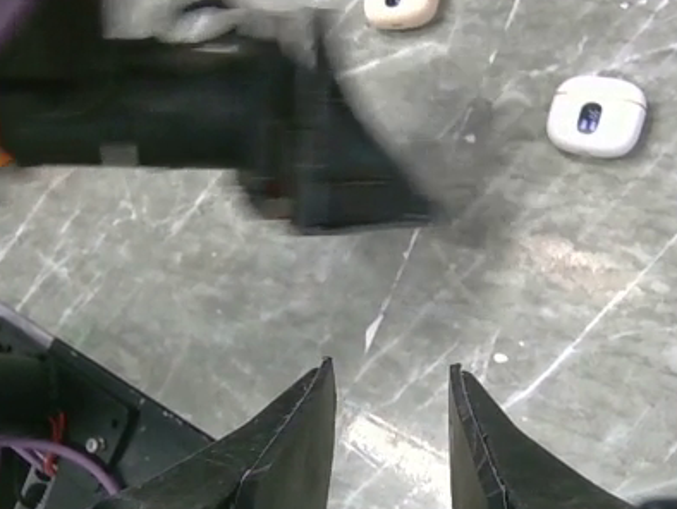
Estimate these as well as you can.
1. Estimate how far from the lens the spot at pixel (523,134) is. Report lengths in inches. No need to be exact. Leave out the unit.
16
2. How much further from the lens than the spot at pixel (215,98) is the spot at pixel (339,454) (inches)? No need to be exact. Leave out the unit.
4
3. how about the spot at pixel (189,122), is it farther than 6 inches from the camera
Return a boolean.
True
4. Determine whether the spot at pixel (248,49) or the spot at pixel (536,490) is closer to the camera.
spot at pixel (536,490)
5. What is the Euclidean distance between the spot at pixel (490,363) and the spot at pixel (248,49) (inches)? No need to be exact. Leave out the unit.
9
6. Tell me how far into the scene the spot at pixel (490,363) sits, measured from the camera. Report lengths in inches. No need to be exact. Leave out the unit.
15
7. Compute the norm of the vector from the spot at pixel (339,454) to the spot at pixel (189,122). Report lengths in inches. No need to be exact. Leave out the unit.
9
